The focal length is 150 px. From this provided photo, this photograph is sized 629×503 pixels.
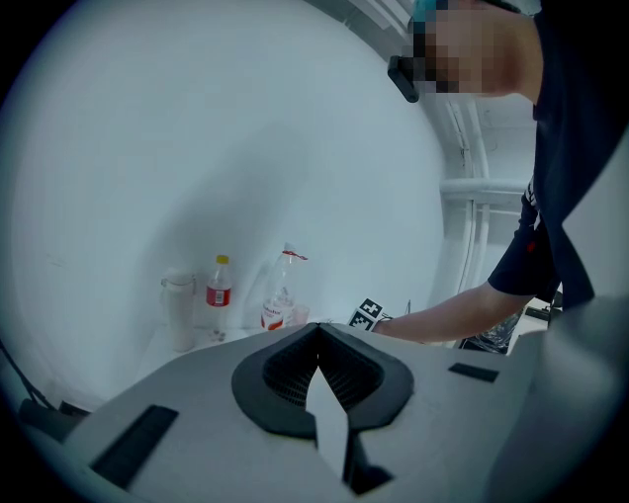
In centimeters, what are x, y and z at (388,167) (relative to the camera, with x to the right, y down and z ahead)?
(41.8, -47.9, 72.9)

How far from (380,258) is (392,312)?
54.2cm

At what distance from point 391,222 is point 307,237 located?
56.9cm

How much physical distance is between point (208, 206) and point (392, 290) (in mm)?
1096

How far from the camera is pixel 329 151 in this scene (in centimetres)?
51.4

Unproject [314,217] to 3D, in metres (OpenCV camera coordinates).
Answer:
(-0.002, -0.121, 0.526)

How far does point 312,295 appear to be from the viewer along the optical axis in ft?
1.90

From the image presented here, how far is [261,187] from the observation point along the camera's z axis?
1.345 feet

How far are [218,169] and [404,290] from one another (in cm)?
135.9

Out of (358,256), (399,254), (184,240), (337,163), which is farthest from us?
(399,254)

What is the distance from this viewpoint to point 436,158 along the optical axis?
3.975 ft

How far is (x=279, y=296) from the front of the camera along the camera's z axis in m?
0.44

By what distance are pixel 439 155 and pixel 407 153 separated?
1.03 meters

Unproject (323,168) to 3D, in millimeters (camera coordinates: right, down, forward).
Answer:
(34, -311, 513)

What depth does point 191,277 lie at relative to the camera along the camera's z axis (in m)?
0.30

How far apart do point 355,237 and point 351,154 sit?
37.4 cm

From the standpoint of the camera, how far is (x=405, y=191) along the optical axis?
868 mm

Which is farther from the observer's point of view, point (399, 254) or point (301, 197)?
point (399, 254)

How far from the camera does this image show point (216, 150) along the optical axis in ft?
1.05

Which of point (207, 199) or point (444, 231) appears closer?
point (207, 199)

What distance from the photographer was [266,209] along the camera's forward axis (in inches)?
16.94

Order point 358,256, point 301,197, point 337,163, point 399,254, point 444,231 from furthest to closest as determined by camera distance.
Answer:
point 444,231
point 399,254
point 358,256
point 337,163
point 301,197

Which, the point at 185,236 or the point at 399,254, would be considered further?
the point at 399,254
